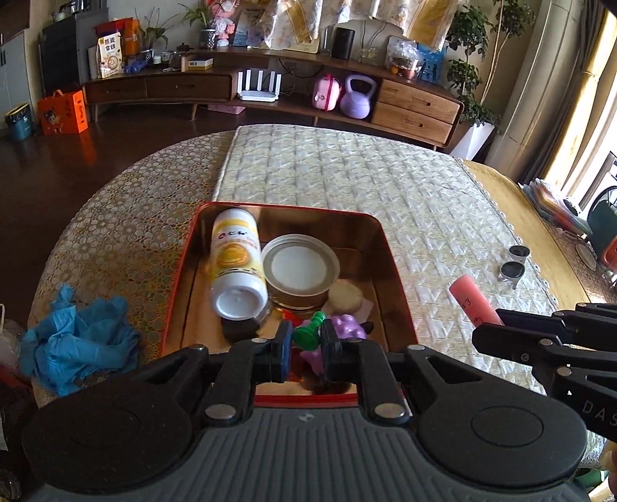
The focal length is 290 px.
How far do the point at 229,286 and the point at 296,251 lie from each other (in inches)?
3.99

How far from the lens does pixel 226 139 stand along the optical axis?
489 mm

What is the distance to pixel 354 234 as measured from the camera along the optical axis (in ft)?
1.01

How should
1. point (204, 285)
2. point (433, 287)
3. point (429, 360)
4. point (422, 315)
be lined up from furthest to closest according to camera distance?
point (433, 287) > point (422, 315) > point (204, 285) > point (429, 360)

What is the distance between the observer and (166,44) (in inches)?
55.64

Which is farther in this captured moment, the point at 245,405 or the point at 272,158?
the point at 272,158

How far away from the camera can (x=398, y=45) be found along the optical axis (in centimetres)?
124.9

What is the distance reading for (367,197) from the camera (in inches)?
16.49

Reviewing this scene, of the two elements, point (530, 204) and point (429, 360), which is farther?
point (530, 204)

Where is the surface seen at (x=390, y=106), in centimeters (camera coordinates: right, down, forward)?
(48.3, -85.4, 143.2)

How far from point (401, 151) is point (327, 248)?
0.39m

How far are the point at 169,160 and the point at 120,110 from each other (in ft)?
6.40

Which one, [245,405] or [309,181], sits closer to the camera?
[245,405]

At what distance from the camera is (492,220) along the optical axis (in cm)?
45.4

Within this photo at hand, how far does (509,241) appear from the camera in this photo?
0.42 metres

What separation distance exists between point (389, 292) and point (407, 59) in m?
1.64

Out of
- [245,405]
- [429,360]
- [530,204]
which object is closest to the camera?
[245,405]

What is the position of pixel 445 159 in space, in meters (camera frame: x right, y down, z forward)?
(0.331, -0.231, 0.596)

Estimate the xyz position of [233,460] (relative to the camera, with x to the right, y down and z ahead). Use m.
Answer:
(-0.014, 0.040, 0.045)

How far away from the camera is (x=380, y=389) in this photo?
0.07 m

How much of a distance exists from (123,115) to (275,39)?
1.19m

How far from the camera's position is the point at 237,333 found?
0.23 metres

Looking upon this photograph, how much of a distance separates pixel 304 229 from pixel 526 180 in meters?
1.90
